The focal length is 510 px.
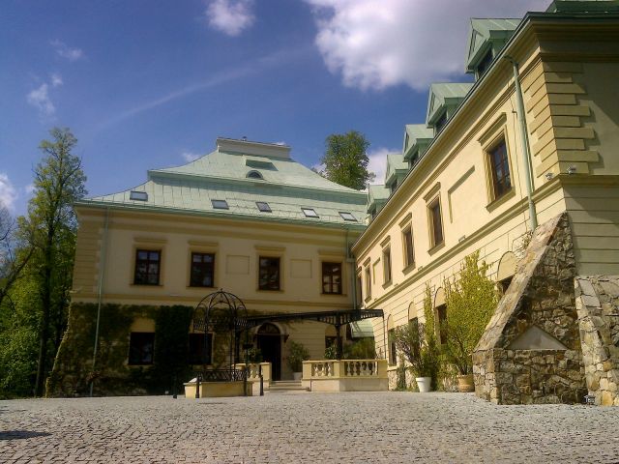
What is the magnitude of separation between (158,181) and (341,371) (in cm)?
1606

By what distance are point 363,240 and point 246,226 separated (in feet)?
20.3

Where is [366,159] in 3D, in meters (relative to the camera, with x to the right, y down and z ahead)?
(4.43, -5.64, 40.25)

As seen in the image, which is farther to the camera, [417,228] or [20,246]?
[20,246]

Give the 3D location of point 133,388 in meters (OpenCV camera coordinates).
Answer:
(-7.92, 7.05, 23.22)

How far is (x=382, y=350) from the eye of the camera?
2383cm

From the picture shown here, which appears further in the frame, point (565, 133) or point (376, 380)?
point (376, 380)

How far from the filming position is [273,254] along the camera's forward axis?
27.3 meters

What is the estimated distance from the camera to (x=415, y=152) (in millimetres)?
20609

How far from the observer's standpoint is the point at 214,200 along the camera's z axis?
28328 mm

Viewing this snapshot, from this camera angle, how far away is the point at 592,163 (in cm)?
1109

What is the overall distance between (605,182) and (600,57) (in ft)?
10.4

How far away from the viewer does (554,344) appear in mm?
9883

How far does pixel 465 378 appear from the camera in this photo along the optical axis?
1369 centimetres

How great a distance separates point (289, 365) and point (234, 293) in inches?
180

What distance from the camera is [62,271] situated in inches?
1305

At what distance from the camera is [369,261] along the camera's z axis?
2623cm

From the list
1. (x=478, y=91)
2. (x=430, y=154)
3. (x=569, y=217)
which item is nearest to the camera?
(x=569, y=217)

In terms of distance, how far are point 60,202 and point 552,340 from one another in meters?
28.9

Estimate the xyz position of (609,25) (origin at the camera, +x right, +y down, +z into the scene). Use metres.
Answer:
(6.99, -4.80, 11.97)

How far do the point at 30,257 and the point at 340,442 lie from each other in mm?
28844

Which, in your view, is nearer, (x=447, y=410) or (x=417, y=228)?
(x=447, y=410)

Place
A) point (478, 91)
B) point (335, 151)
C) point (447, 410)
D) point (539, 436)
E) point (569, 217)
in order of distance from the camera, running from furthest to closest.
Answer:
point (335, 151) → point (478, 91) → point (569, 217) → point (447, 410) → point (539, 436)
